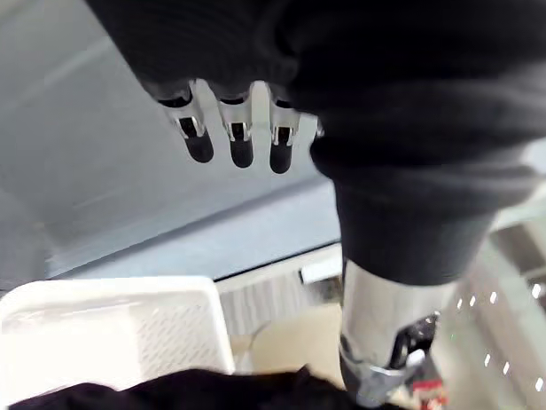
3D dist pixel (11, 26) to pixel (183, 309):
28.4 cm.
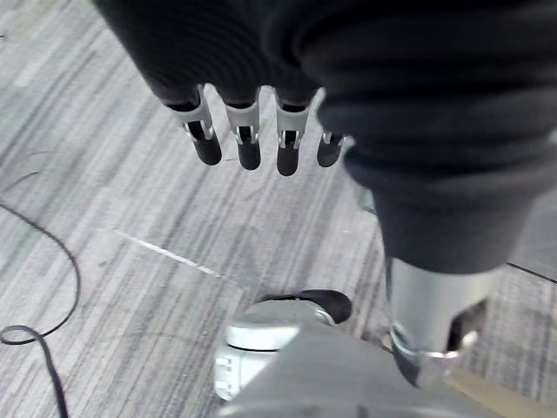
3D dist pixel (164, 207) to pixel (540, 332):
83.4 cm.
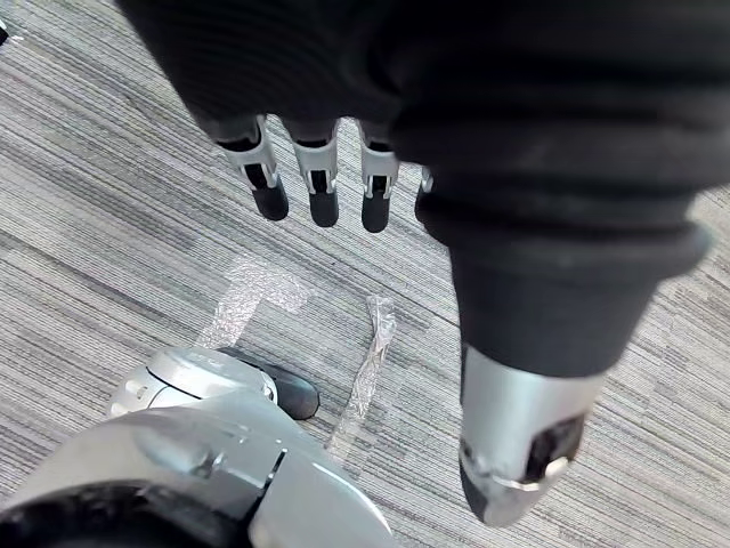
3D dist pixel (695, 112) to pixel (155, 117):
66.3 cm.
